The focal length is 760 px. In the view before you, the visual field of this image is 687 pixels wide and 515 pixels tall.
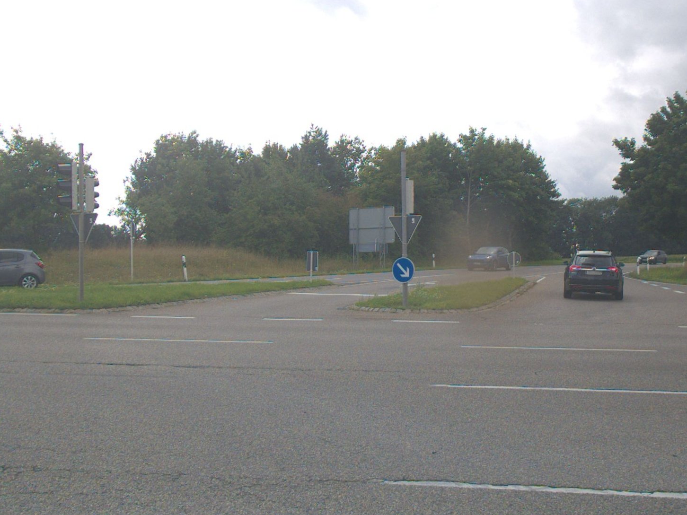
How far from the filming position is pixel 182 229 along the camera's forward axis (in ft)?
182

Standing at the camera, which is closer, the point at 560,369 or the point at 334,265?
the point at 560,369

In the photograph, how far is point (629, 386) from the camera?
8.31 metres

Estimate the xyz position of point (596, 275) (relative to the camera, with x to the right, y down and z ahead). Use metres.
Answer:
(7.57, 0.53, 22.49)

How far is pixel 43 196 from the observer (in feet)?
127

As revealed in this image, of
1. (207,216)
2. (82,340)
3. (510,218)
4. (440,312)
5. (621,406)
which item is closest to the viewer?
(621,406)

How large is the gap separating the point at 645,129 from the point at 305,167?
84.7ft

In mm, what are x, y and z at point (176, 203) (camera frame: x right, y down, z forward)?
(-11978, -3712, 55740)

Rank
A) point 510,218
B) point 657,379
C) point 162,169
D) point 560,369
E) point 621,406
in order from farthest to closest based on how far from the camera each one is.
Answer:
point 510,218, point 162,169, point 560,369, point 657,379, point 621,406

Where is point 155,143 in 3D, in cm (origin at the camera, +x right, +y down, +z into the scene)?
(-1578, -916, 6521)

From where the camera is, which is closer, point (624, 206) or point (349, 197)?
point (624, 206)

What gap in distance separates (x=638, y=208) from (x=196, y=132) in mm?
36068

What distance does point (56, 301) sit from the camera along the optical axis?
19.7m

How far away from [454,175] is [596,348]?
6145cm

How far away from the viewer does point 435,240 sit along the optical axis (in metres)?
61.9

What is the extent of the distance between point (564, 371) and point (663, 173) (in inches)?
1529

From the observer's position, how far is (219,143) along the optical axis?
67.7 meters

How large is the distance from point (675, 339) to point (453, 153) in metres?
58.7

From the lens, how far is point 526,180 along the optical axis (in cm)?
7234

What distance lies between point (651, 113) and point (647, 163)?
3.90 meters

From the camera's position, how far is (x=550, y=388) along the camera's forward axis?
815 centimetres

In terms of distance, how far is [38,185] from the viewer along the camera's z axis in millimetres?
39474

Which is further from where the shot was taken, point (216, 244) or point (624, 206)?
point (216, 244)
